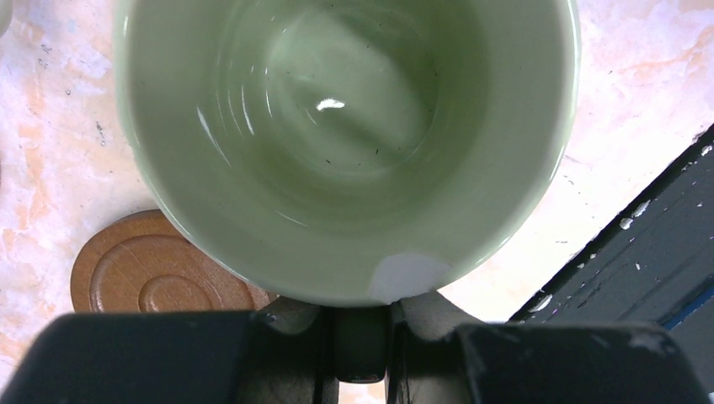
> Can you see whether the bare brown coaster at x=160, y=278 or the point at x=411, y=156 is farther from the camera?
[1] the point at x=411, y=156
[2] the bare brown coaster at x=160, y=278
2
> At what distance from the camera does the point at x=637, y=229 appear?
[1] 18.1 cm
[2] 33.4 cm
1
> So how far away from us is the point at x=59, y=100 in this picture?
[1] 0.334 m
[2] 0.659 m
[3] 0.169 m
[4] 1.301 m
3
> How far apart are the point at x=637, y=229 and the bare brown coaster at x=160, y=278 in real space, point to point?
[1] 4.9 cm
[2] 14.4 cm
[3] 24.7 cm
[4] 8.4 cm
3
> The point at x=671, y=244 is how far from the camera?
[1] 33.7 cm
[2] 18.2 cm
2
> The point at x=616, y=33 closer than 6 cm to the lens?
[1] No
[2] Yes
1
